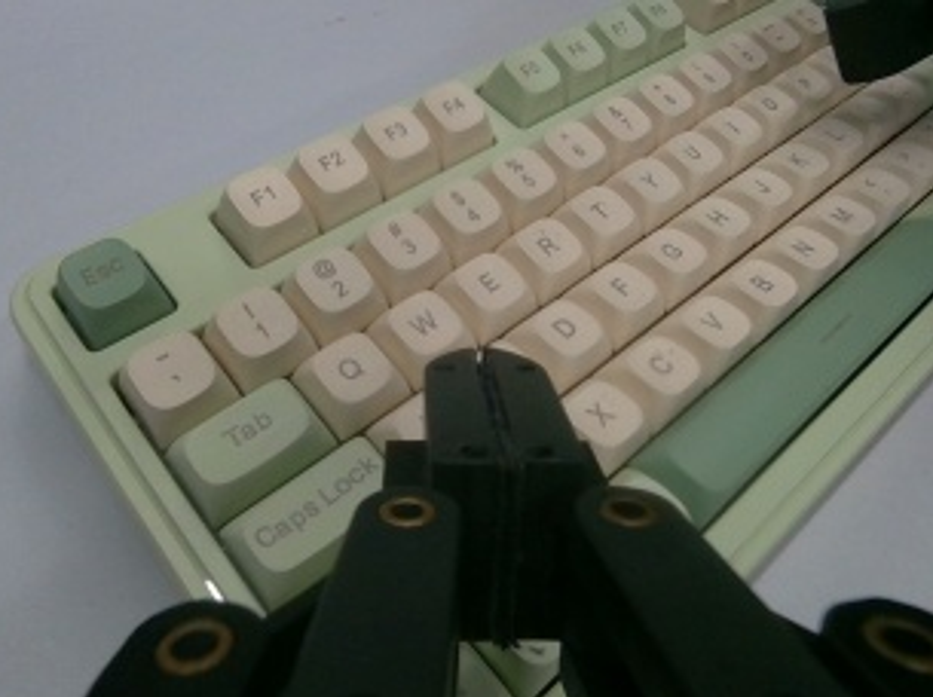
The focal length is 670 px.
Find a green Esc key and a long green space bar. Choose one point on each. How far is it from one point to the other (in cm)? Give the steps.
Green Esc key: pixel (114, 298), depth ~ 13.1 cm
Long green space bar: pixel (705, 457), depth ~ 12.9 cm
Gap across the image ~ 12.0 cm
Depth gap = 13.1 - 12.9 = 0.2 cm
Distance = sqrt(gap across the image**2 + depth gap**2) = sqrt(12.0**2 + 0.2**2) = 12.0 cm
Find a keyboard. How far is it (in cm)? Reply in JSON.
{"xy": [732, 230], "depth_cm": 16.2}
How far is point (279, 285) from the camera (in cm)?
14.8
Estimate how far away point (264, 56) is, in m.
0.245
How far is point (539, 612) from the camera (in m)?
0.074
